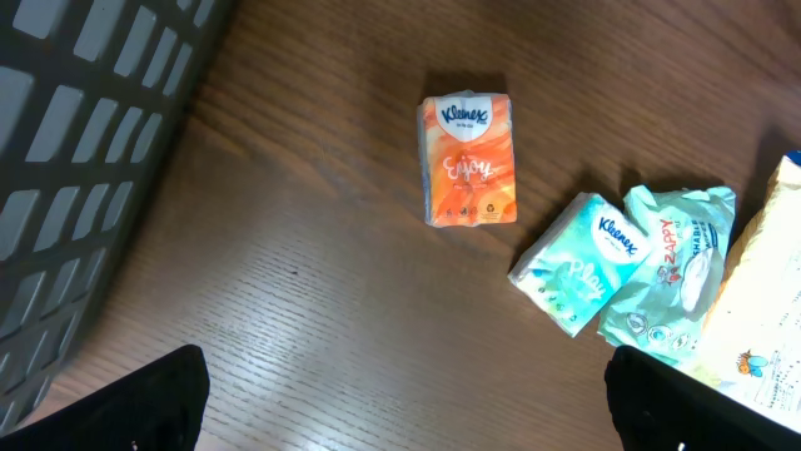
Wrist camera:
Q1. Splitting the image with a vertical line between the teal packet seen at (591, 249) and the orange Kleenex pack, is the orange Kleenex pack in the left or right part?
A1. Left.

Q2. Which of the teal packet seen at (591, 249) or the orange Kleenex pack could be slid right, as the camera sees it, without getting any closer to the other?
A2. The teal packet.

